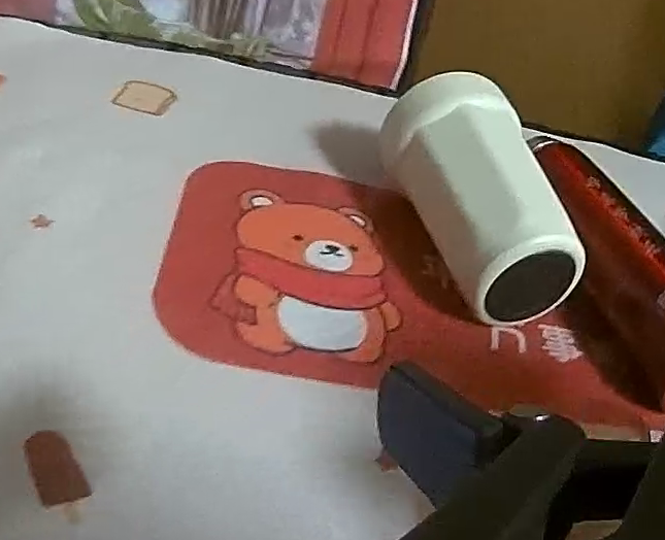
bear pixel	(x=312, y=283)
lens-to-spot at (x=197, y=438) distance	323 millimetres
cream cup pixel	(x=480, y=202)
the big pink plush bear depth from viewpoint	not in the image
